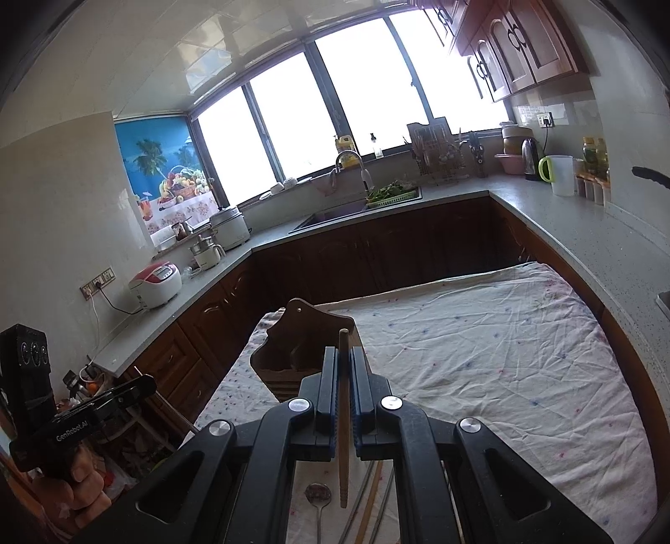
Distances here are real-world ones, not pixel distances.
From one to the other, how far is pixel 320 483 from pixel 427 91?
2.124 meters

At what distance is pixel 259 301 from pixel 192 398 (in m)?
0.770

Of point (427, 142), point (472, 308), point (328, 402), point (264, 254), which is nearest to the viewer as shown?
point (328, 402)

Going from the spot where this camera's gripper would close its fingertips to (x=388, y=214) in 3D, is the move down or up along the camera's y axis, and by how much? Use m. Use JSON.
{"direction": "up", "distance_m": 0.401}

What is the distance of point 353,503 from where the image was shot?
0.231m

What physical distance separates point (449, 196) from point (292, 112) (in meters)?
1.485

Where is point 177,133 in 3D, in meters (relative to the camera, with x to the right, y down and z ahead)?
(-1.506, -1.422, 1.707)

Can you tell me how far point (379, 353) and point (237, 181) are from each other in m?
2.285

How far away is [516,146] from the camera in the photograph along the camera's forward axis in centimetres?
104.7

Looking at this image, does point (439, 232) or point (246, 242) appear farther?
point (246, 242)

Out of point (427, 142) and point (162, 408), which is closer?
point (162, 408)

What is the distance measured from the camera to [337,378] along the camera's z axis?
0.098 metres

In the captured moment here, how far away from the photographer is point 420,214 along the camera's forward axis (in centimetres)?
119.7

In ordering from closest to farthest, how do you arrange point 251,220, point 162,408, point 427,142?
point 162,408 < point 427,142 < point 251,220

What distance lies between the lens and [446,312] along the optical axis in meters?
0.495

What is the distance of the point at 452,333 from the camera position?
1.440 ft

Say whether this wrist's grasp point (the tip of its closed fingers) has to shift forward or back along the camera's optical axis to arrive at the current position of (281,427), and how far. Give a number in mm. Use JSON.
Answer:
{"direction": "back", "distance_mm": 63}

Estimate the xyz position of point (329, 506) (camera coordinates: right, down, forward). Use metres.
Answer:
(-0.013, 0.273, 0.233)

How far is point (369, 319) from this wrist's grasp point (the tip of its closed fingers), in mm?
445

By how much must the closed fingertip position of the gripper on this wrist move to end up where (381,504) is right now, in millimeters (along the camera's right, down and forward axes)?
(47, 220, 92)

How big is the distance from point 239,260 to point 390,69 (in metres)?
1.749

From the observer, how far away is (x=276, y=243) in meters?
1.496

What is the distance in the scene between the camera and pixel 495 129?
1.320 meters

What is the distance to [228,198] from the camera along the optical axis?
2.265 metres

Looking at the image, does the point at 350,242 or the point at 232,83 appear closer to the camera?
the point at 350,242

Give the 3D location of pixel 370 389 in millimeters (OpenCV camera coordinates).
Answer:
(11, 37, 87)

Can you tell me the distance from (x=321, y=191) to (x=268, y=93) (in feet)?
3.479
